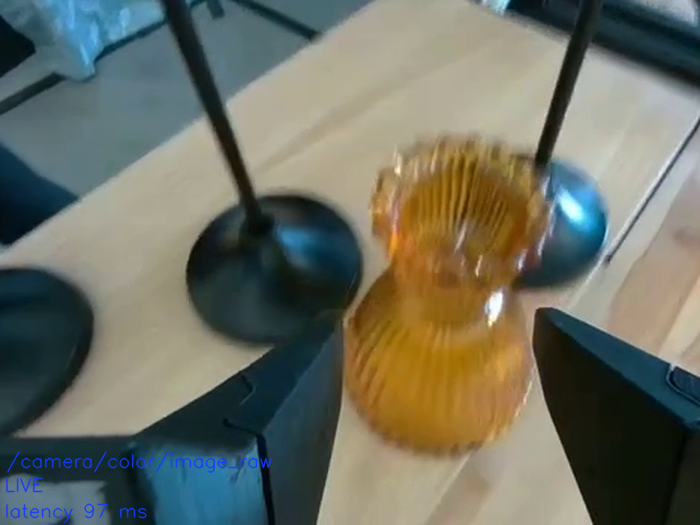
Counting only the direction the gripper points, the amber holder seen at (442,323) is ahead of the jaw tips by 2.0 centimeters.
